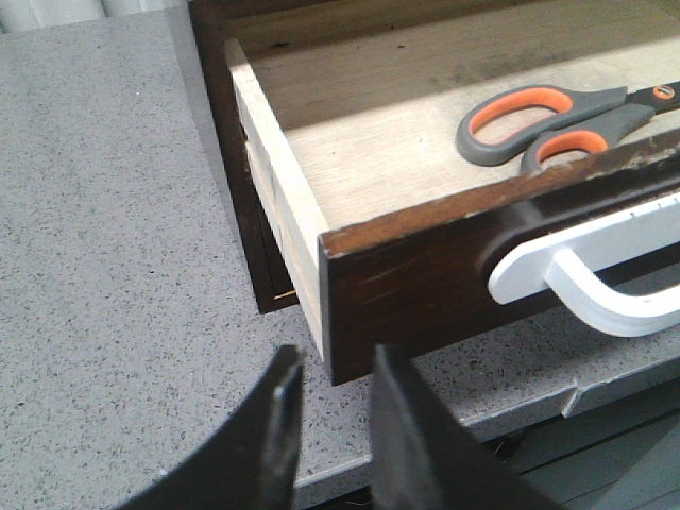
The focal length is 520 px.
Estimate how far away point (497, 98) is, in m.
0.287
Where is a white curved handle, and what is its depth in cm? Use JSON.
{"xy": [612, 312], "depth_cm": 15.9}
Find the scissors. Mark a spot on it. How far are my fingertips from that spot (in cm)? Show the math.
Where the fingertips would meet: pixel (338, 382), depth ≈ 11.6 cm
Scissors: pixel (591, 121), depth ≈ 27.0 cm
Ahead = object depth − fingertip depth = 27.0 − 11.6 = 15.4 cm
Right of the fingertips ≈ 12.8 cm
Down from the fingertips ≈ -9.0 cm
Straight-line distance = √(ahead² + right² + down²) = √(15.4² + 12.8² + (-9.0)²) = 22.0 cm
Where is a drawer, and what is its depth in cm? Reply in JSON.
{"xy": [353, 90], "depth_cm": 30.7}
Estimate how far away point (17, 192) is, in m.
0.444
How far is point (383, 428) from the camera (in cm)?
10.9
